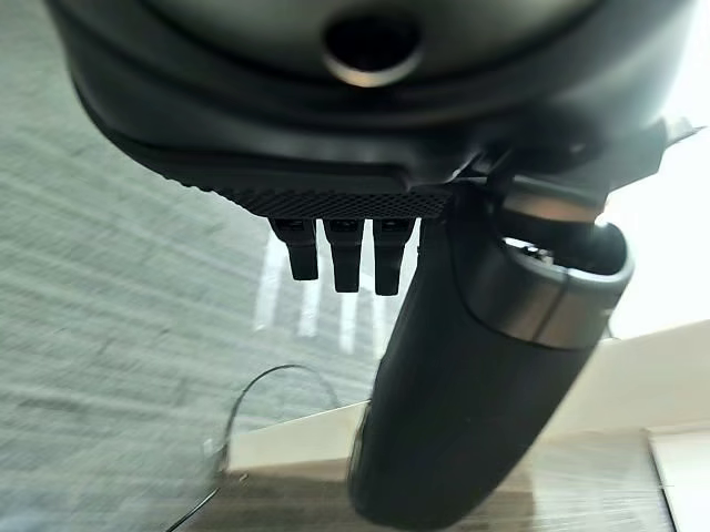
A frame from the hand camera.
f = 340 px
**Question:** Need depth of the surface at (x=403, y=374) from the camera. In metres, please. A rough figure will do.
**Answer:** 0.06 metres

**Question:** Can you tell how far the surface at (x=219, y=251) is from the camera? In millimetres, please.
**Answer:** 773 millimetres

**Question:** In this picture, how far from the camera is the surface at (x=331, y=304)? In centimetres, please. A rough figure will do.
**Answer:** 95 centimetres

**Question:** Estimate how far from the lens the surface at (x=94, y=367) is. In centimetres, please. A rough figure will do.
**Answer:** 54 centimetres

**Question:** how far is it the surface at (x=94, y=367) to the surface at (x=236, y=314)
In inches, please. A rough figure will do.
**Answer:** 10 inches

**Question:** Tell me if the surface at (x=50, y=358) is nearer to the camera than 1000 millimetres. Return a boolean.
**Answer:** True

